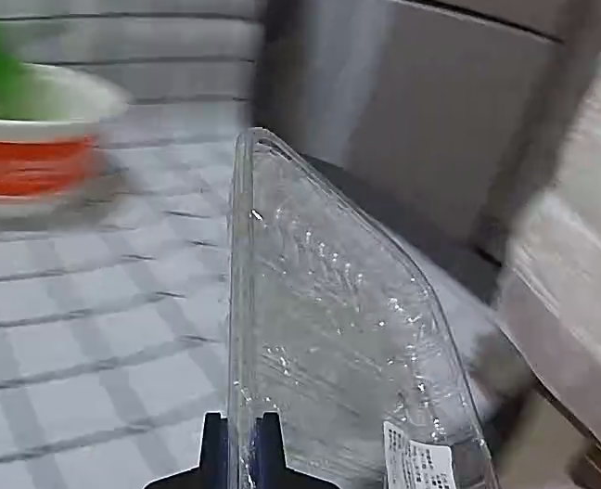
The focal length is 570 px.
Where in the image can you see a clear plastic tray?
[326,298]

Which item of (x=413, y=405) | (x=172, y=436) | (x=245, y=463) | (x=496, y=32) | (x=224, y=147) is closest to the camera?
(x=245, y=463)

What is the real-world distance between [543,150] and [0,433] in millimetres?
1079

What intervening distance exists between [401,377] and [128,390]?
0.392 feet

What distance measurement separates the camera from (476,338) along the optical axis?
13.33 inches

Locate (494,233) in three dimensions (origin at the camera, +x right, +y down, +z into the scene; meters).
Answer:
(0.412, -0.028, 1.165)

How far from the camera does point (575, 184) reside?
0.233 m

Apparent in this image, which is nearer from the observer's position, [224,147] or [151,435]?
[151,435]

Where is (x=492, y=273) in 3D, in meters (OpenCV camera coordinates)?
(0.145, 0.020, 0.415)

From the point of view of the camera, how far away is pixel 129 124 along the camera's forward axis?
47.3 cm

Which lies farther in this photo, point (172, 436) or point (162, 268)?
point (162, 268)

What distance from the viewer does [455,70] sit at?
0.717m

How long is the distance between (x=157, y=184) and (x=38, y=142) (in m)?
0.125

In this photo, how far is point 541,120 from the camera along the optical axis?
3.410 feet

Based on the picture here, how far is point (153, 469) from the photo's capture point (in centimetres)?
21.0

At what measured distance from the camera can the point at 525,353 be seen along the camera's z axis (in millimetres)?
247

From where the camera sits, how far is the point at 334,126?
663 millimetres

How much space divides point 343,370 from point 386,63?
487 mm
